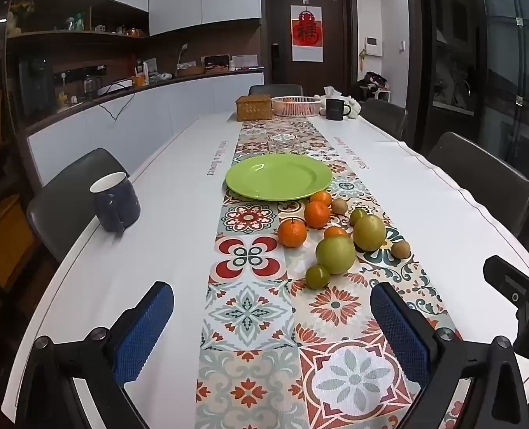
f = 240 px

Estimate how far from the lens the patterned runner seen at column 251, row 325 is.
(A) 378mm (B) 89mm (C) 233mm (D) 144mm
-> (C) 233mm
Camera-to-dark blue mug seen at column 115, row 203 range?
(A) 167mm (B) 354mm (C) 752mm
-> (B) 354mm
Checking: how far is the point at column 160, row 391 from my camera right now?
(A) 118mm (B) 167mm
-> (B) 167mm
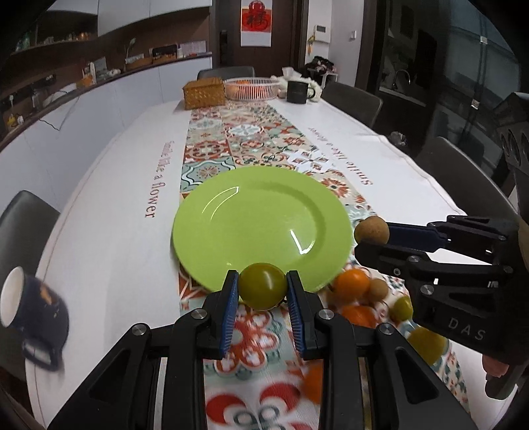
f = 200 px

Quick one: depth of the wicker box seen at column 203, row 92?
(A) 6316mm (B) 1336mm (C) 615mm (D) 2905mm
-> (C) 615mm
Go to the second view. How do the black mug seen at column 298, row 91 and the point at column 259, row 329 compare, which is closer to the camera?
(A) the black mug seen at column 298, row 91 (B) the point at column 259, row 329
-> (B) the point at column 259, row 329
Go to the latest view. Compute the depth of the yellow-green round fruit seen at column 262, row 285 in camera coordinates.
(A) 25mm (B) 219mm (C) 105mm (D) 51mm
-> (C) 105mm
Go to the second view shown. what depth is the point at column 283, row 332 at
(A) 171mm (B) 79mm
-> (A) 171mm
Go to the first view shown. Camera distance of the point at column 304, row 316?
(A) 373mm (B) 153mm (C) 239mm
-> (C) 239mm
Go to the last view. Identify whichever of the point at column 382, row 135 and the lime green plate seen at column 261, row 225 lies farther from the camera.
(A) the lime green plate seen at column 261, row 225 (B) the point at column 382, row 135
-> (B) the point at column 382, row 135
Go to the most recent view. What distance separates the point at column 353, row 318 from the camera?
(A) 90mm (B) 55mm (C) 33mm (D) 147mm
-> (D) 147mm
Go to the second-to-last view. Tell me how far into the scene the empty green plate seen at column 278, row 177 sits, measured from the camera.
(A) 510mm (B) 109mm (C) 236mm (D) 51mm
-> (A) 510mm
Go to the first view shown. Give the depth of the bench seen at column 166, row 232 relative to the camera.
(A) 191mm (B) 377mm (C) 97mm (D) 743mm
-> (B) 377mm
